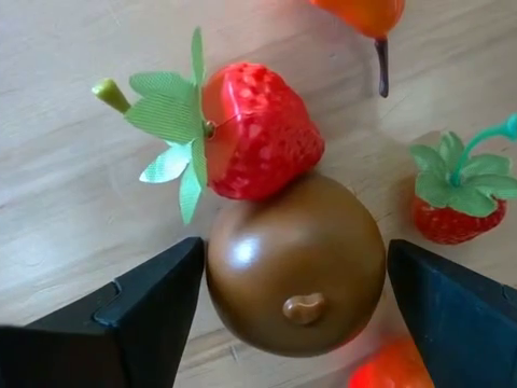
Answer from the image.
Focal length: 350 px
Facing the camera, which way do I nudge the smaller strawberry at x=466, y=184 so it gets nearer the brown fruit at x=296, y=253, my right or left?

Right.

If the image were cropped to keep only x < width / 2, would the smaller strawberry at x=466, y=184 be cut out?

Yes.

